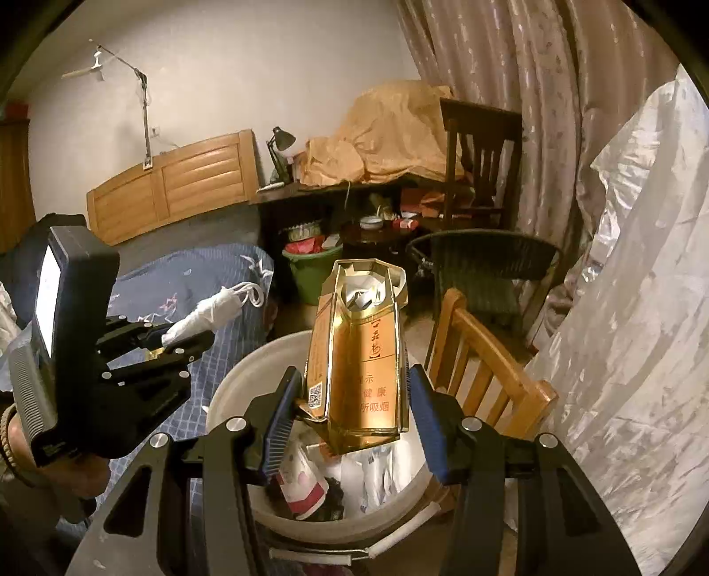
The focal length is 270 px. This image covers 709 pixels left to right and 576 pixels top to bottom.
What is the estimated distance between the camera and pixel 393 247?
101.3 cm

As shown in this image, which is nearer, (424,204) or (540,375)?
(540,375)

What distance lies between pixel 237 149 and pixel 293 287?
1104 millimetres

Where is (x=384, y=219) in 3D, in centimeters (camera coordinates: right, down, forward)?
(13.1, -35.4, 112.6)

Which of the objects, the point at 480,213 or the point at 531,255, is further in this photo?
the point at 480,213

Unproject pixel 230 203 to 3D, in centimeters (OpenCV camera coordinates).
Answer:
(-87.5, -70.2, 170.1)

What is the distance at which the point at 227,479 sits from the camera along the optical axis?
0.052 meters

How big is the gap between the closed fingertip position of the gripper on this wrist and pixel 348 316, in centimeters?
3.1

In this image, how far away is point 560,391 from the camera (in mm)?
286

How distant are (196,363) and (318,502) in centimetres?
26.4

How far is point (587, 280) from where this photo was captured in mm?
467

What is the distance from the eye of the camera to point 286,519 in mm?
157

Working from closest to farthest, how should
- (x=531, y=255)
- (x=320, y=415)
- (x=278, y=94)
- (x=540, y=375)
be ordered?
(x=320, y=415)
(x=540, y=375)
(x=531, y=255)
(x=278, y=94)

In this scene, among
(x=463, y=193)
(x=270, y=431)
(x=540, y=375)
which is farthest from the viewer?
(x=463, y=193)

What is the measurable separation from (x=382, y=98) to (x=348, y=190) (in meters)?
0.699

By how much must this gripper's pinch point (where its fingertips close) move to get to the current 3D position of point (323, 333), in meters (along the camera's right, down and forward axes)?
(-0.016, -0.021, 0.001)

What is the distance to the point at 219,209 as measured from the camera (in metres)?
1.662

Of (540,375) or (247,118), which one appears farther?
(247,118)

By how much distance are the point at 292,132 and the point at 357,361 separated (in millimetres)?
2031

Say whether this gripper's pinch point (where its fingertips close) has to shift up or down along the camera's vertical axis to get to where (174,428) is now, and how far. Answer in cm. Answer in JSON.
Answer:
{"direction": "down", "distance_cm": 11.7}

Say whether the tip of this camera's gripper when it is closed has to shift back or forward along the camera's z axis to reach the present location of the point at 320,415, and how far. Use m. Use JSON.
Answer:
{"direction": "back", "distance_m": 0.030}

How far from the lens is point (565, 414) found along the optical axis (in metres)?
0.270

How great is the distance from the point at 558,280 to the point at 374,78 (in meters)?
1.881

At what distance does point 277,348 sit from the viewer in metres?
0.348

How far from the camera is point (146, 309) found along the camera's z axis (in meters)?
0.541

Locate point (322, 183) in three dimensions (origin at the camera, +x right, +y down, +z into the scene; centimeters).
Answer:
(-16.2, -62.2, 132.6)

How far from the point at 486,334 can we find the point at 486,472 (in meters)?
0.341
